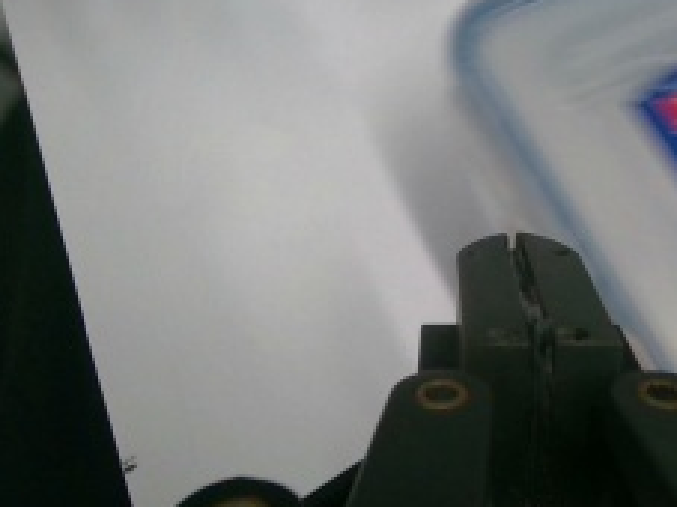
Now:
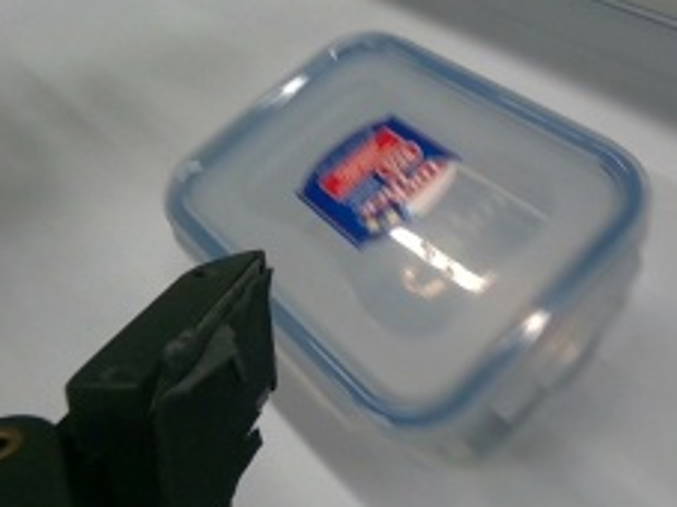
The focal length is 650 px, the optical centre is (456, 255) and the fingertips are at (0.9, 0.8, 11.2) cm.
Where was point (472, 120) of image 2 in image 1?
out of view
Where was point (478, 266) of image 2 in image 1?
out of view
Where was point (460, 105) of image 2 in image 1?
out of view
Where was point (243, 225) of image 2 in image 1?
[548, 113]
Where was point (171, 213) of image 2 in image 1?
[452, 57]
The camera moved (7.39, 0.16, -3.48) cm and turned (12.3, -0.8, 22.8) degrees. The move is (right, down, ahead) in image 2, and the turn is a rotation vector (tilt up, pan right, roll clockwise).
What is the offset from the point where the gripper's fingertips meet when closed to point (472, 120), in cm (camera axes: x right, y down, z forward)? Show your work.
Match in image 1: out of view, so can't triangulate
Depth: about 18.0 cm
Right of the camera = (x - centre x) * depth / focal length = (472 - 456) * 18.0 / 650 = 0.4 cm
Down from the camera = (y - centre y) * depth / focal length = (120 - 255) * 18.0 / 650 = -3.7 cm
From the fingertips = (right, down, depth) - fingertips = (0.4, -3.7, 18.0) - (0.9, 0.8, 11.2) = (-0.5, -4.5, 6.8) cm
Would closing now pinch that exact spot? no
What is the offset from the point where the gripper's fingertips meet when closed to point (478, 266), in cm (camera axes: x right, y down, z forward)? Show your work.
Match in image 1: out of view, so can't triangulate
Depth: about 15.4 cm
Right of the camera = (x - centre x) * depth / focal length = (478 - 456) * 15.4 / 650 = 0.5 cm
Down from the camera = (y - centre y) * depth / focal length = (266 - 255) * 15.4 / 650 = 0.3 cm
From the fingertips = (right, down, depth) - fingertips = (0.5, 0.3, 15.4) - (0.9, 0.8, 11.2) = (-0.4, -0.5, 4.2) cm
Would closing now pinch that exact spot? no
